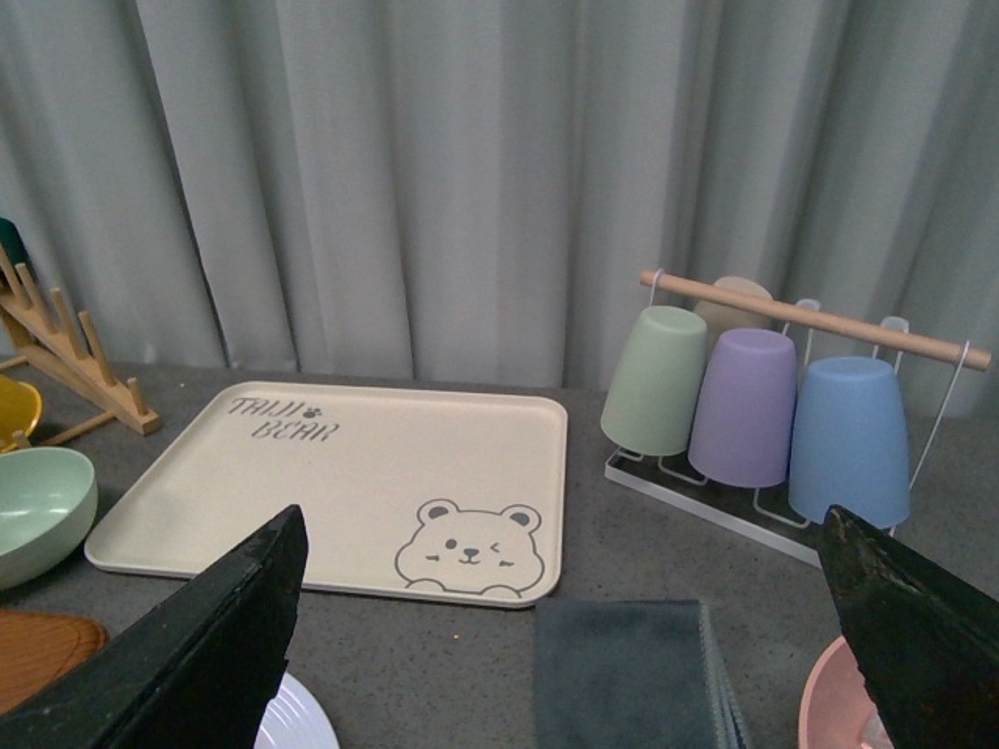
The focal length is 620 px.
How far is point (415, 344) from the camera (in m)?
0.717
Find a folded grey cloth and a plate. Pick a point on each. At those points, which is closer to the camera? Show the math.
Folded grey cloth: pixel (625, 673), depth ≈ 38.5 cm
Plate: pixel (289, 723), depth ≈ 34.0 cm
Depths: 34.0 < 38.5
Closer to the camera: plate
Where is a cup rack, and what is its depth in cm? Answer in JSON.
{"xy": [824, 320], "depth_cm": 45.8}
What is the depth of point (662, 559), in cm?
47.9
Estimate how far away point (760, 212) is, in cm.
60.4
